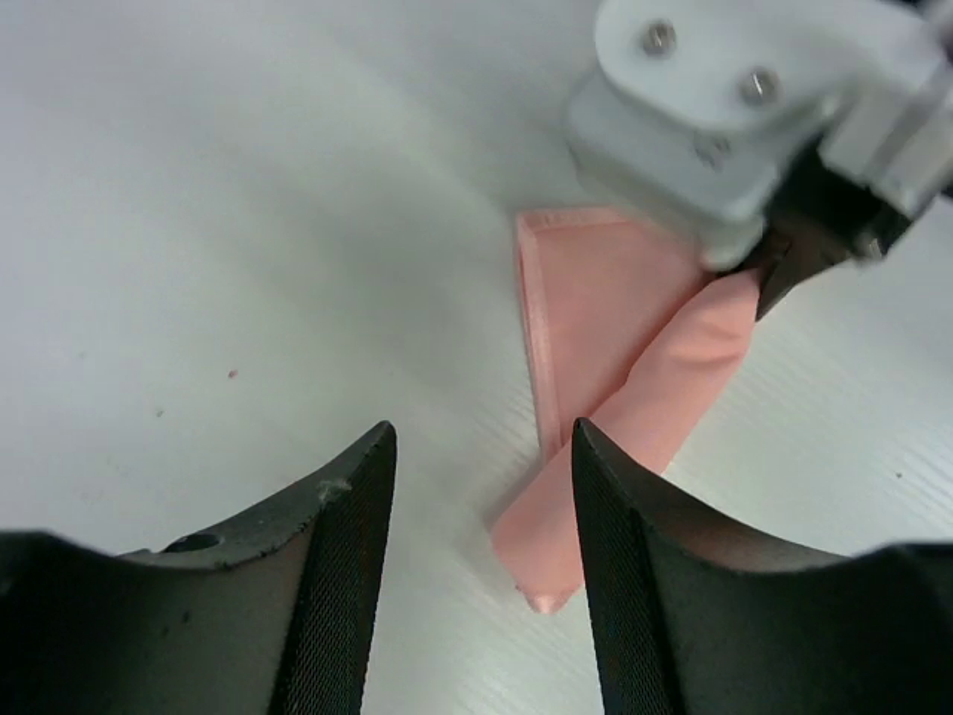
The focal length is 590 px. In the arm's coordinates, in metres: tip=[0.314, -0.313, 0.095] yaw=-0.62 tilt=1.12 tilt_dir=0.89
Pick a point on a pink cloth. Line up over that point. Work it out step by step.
Pink cloth: at (636, 341)
Spot straight below the gripper: (454, 457)
Offset right in the image ~ 0.078 m
Offset up in the image ~ 0.051 m
Image right, in the arm's axes = (cos(yaw), sin(yaw)) = (cos(-0.62), sin(-0.62)) = (0.814, -0.581)
Image up, in the arm's axes = (-sin(yaw), cos(yaw)) = (0.581, 0.814)
Move = offset right * image right + offset up * image up = 0.078 * (0.814, -0.581) + 0.051 * (0.581, 0.814) = (0.093, -0.004) m
Target = tip + move = (0.314, -0.313) + (0.093, -0.004) = (0.407, -0.317) m
Length of the move = sqrt(0.093**2 + (-0.004)**2) = 0.093 m
Lined up before moving (within 0.02 m)? 0.093 >= 0.02, so no
